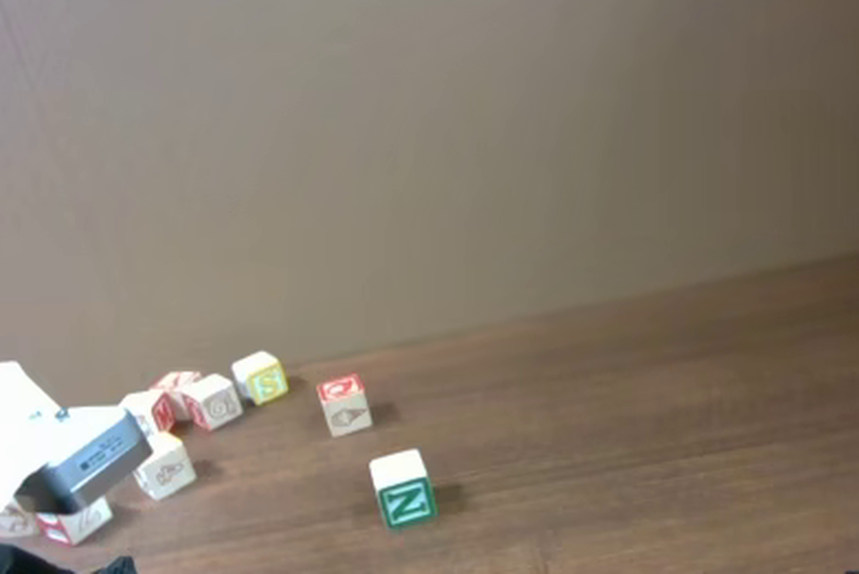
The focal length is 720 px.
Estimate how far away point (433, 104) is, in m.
0.56
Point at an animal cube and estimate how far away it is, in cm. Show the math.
Pixel: (396, 469)
Edges: (394, 454), (412, 521)
Span in the image = sqrt((412 - 394)^2 + (521 - 454)^2) = 69 px
Actual span ≈ 4.0 cm
Depth = focal length * actual span / span in the image = 720 * 4.0 / 69 = 41.7 cm
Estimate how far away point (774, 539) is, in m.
0.35
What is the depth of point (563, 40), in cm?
54.9
